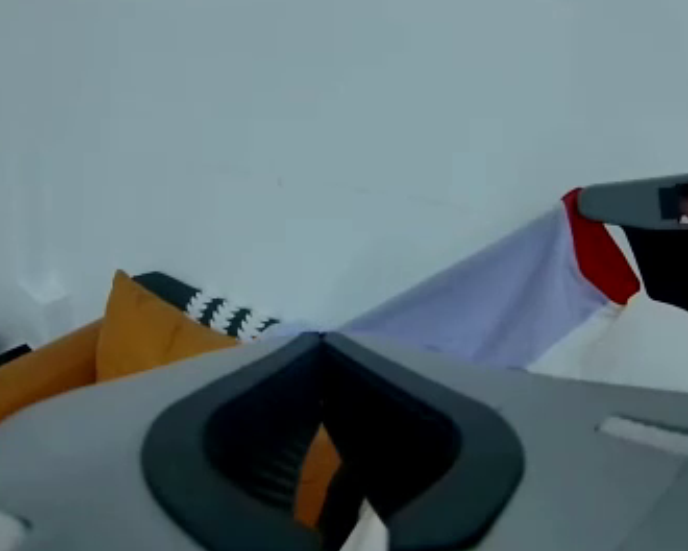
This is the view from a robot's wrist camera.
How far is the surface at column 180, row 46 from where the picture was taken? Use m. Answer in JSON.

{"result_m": 0.476}

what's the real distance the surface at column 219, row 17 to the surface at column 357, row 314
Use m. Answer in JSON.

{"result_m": 0.633}

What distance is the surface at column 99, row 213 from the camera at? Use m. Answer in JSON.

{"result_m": 0.695}

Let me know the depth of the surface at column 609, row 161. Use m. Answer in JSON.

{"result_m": 0.402}

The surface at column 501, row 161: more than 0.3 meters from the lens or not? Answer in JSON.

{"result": true}

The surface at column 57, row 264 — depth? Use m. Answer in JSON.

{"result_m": 0.836}

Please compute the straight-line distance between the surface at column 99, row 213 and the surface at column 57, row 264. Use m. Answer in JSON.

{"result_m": 0.361}

